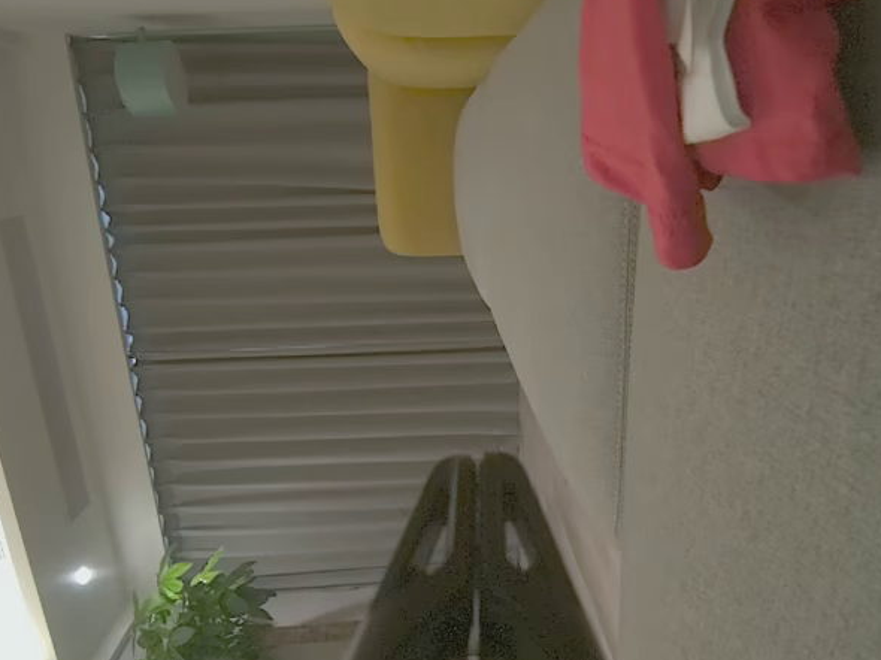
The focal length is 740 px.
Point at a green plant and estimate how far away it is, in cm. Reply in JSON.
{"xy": [199, 629], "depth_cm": 331.3}
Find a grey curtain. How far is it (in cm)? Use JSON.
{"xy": [320, 315], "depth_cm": 377.7}
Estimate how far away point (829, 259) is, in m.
0.196
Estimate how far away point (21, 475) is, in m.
3.291
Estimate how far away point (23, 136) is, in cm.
328.4
